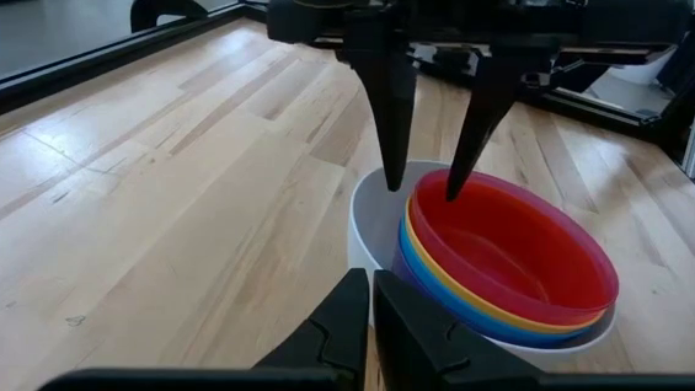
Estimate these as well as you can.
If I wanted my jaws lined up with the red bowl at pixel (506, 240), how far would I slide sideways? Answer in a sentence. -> The left/right gap between the gripper fingers and the red bowl at pixel (506, 240) measures 0.11 metres right.
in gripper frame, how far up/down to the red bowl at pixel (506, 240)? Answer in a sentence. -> For the arm to point straight at the red bowl at pixel (506, 240), its up/down shift in the tool frame is 0.05 metres down.
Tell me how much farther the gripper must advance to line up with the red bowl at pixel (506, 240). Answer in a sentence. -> The approach depth from the fingertips to the red bowl at pixel (506, 240) is about 0.16 metres.
